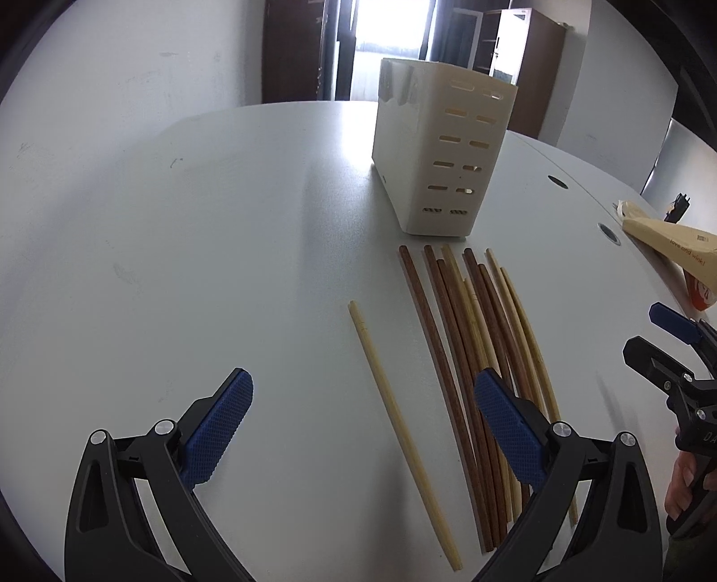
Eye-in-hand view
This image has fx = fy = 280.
Q: What distance is pixel column 280, row 455 from the camera at, in cm?
A: 11.6 cm
Q: is the white worktop at column 188, row 250 nearer to camera compared to pixel column 208, row 437
Return a boolean.
A: false
Q: The slotted cream holder at column 442, row 152 — depth, in cm?
A: 19.2 cm
Q: I'm wondering how far the slotted cream holder at column 442, row 152 is from the white worktop at column 188, row 250. Report lengths in cm.
A: 22.5 cm
